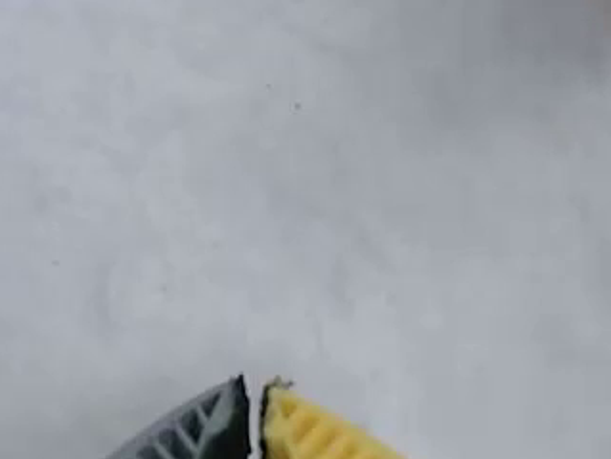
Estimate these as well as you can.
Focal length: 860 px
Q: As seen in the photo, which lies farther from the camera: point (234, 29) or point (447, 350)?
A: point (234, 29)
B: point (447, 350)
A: A
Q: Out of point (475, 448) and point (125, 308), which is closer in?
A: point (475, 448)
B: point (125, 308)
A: A
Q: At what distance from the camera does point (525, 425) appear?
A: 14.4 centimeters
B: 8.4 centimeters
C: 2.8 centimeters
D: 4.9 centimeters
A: A
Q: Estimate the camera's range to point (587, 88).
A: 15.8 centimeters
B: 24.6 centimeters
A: A
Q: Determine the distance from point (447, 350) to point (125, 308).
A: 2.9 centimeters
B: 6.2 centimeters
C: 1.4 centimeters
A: B
